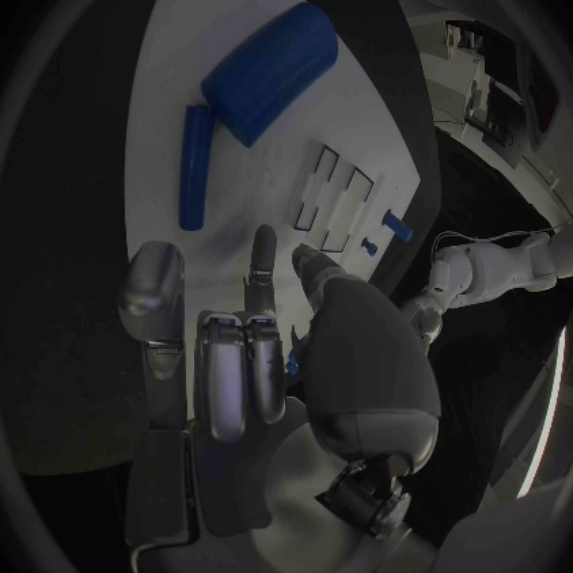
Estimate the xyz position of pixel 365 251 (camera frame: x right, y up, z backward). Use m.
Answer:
(0.118, 0.042, -0.256)

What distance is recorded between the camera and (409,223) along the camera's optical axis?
346 mm

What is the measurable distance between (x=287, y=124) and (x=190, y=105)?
0.060 m

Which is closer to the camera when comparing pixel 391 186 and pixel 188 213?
pixel 188 213

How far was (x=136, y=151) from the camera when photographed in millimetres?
62

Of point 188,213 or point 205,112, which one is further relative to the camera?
point 188,213

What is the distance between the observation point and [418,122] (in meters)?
0.178

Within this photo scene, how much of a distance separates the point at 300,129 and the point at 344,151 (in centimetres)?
5.1

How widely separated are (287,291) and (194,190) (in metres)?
0.136

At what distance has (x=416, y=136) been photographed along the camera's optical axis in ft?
0.628

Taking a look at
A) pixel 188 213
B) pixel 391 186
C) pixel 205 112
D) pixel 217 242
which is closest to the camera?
pixel 205 112

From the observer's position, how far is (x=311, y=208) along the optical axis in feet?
0.462

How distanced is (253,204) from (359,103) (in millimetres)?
115

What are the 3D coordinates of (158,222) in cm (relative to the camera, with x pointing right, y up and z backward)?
(-7.4, 3.0, -8.8)

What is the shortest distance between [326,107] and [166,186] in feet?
0.377

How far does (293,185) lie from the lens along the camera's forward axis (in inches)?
5.21

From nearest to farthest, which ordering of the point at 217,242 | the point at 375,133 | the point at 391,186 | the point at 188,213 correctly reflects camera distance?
the point at 188,213, the point at 217,242, the point at 375,133, the point at 391,186

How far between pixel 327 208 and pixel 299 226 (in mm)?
29

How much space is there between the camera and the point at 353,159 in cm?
15.1

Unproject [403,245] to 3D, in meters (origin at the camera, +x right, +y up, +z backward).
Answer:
(0.292, 0.084, -0.398)

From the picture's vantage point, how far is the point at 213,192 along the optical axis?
100 mm

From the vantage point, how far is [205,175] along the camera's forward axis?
0.079m

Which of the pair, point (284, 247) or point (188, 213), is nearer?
point (188, 213)
